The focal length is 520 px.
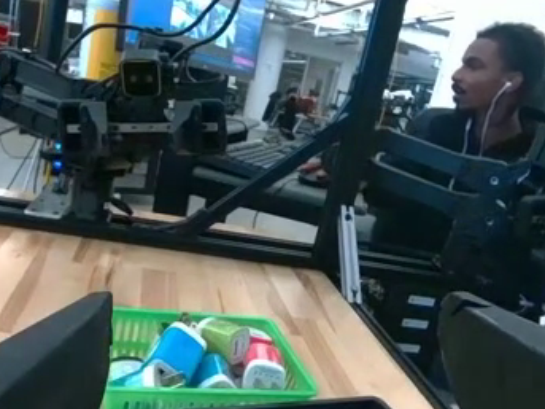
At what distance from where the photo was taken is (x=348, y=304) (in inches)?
27.16

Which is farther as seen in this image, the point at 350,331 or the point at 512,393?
the point at 350,331

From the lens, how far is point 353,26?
3.684 metres

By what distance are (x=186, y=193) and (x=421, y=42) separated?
12.240 ft

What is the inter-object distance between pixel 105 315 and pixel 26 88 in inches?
25.49

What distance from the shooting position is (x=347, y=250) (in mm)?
742

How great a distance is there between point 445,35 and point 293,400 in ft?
14.469

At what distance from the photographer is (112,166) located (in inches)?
26.90

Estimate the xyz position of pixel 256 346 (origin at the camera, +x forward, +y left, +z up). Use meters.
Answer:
(0.393, 0.013, -0.109)

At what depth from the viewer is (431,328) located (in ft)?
2.807

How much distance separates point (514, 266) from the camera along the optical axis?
863 millimetres

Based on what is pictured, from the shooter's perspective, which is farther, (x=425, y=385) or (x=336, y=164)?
(x=336, y=164)

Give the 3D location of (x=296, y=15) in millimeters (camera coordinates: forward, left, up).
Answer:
(3817, -163, 1376)

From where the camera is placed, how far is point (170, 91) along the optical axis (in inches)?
23.59

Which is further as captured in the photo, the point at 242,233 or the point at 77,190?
the point at 242,233

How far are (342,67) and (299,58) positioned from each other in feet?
1.035

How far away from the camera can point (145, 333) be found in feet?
1.349

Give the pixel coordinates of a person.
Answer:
[506,121]
